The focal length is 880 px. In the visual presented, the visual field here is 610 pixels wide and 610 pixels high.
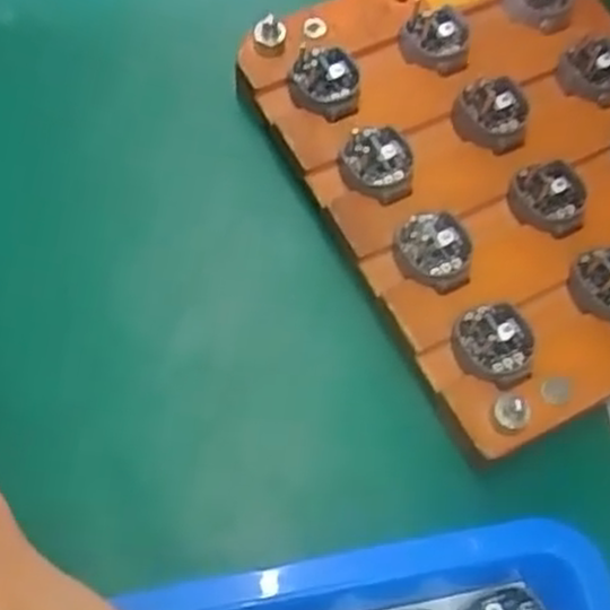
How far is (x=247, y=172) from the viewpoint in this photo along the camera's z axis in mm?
335

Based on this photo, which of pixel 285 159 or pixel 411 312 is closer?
pixel 411 312

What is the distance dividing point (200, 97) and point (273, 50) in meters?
0.033

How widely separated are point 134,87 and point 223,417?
141 millimetres

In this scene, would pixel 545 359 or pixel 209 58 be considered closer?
pixel 545 359

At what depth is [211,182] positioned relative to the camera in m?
0.334

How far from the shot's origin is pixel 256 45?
341mm

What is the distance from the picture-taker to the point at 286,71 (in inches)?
13.50

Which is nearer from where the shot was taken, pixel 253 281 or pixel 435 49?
pixel 253 281

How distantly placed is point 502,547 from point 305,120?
0.172 m

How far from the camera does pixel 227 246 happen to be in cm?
32.0

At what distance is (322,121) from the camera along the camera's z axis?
0.334m

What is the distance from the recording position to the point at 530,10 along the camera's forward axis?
1.177 feet

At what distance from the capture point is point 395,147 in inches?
12.72

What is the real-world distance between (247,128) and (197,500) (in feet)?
0.469

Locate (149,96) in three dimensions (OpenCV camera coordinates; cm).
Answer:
(-6.0, -8.1, 34.9)

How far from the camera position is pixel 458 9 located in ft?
1.168

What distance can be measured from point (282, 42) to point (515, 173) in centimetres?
10.1

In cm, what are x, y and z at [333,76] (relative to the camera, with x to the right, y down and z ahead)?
(1.1, -8.6, 33.6)

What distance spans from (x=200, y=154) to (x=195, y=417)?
106mm

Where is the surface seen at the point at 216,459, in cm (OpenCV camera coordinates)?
(-2.9, 5.1, 28.8)
